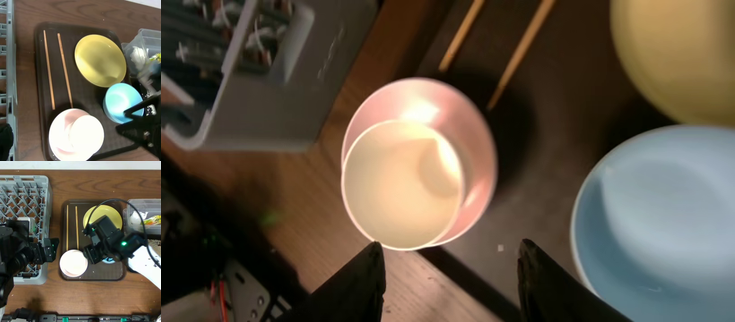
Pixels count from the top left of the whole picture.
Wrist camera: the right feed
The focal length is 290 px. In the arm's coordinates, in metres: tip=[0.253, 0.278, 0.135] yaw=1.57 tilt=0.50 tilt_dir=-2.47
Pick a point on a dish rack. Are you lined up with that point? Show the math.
Dish rack: pixel (297, 63)
Where the gripper would land: (504, 196)
Error right in the image ≈ -0.153 m
Error up in the image ≈ 0.104 m
Image right, in the arm's axes = (cos(yaw), sin(yaw)) = (cos(1.57), sin(1.57)) = (0.001, 1.000)
Image up, in the arm's axes = (-sin(yaw), cos(yaw)) = (-1.000, 0.001)
Move = error right × image right + error up × image up = -0.153 × (0.001, 1.000) + 0.104 × (-1.000, 0.001) = (-0.104, -0.153) m
Target = tip + move = (0.253, 0.278) + (-0.104, -0.153) = (0.149, 0.125) m
Distance to move = √((-0.104)² + (-0.153)²) = 0.185 m
Lined up (within 0.02 m)? 0.185 ≥ 0.02, so no
